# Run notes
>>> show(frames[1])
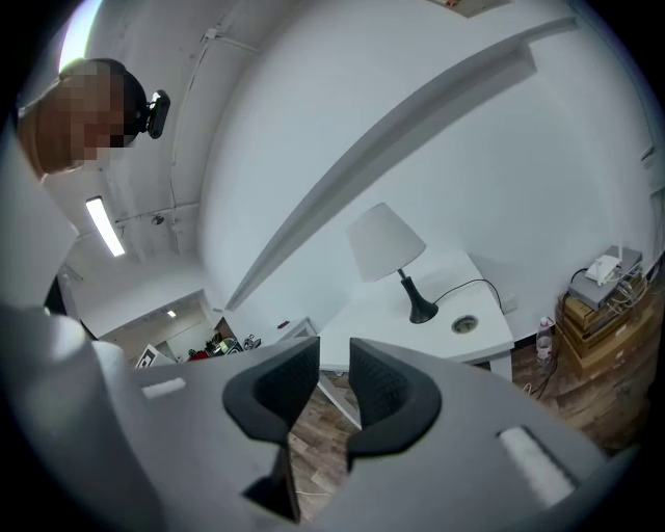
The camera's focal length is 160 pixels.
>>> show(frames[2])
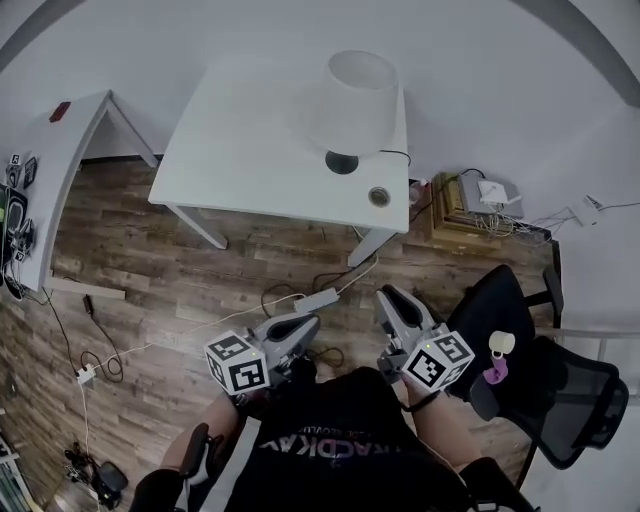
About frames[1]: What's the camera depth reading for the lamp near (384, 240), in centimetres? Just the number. 38.3
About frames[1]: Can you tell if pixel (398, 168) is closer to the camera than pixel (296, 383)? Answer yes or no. No.
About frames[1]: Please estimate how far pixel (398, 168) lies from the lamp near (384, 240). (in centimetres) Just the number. 53.4
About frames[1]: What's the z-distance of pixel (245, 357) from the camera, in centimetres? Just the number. 7.0
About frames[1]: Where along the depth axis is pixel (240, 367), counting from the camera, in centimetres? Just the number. 6.1
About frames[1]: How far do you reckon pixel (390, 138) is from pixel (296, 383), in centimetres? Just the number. 93.0
